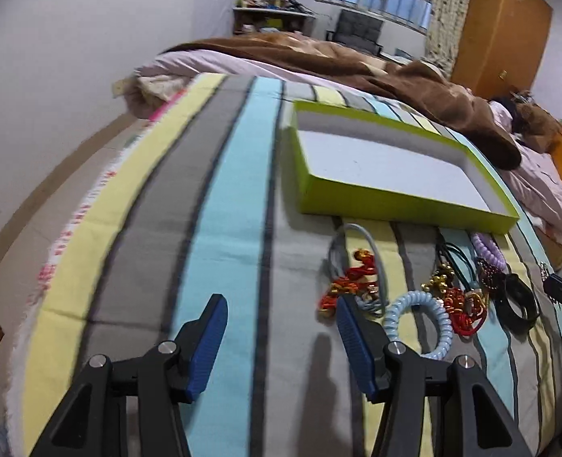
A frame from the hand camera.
Q: What distance separates the spot at pixel column 223, row 26 from the green box seen at column 402, row 199?
A: ~2.411 meters
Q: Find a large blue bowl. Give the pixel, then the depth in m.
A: Not found
